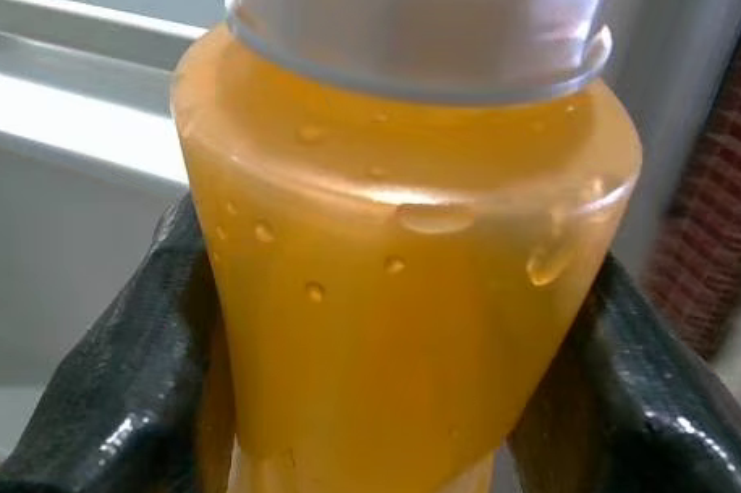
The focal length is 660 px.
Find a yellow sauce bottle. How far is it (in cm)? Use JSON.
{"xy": [389, 113], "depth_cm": 5.8}
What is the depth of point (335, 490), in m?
0.07
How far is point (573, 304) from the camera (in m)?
0.06
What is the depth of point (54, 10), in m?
0.24
